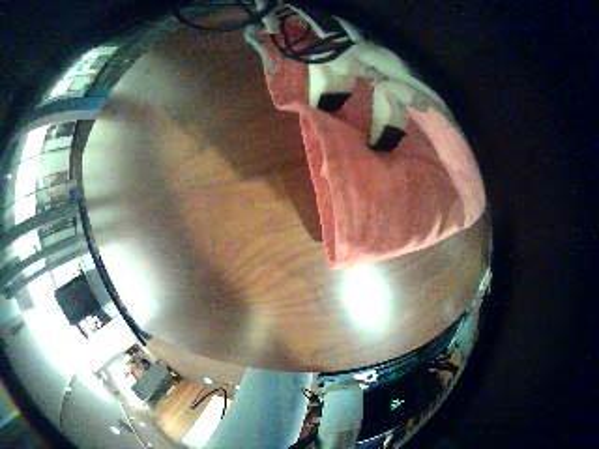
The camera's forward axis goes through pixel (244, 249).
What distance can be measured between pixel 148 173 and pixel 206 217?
0.087m

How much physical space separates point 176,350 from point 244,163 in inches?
138.74

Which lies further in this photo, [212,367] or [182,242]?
[212,367]

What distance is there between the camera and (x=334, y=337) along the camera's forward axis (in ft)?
0.324

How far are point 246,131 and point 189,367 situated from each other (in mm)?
4127

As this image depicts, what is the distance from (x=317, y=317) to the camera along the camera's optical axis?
9.9 centimetres

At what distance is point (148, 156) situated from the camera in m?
0.108

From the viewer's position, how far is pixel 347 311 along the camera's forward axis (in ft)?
0.287

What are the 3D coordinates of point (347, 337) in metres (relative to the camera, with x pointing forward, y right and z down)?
(0.094, 0.094, 0.080)

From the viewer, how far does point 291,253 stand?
0.299 ft

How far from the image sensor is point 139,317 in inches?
10.91

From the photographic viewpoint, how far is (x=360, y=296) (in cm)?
8.0

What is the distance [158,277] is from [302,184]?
0.621ft

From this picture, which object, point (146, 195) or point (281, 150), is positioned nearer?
point (281, 150)

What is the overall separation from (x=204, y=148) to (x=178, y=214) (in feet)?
0.195

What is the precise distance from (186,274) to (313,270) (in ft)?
0.390

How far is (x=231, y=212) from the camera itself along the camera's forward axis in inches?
3.83

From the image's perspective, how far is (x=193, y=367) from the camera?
2.508m

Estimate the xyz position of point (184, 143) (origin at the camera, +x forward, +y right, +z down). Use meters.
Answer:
(0.091, -0.048, -0.086)

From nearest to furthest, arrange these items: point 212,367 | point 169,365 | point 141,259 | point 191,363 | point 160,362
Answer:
point 141,259
point 212,367
point 191,363
point 169,365
point 160,362

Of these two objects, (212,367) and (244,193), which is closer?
(244,193)

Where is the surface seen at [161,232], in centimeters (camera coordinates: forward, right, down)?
(13.3, -8.5, -1.7)

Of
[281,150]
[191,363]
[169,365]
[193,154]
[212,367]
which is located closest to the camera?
[281,150]
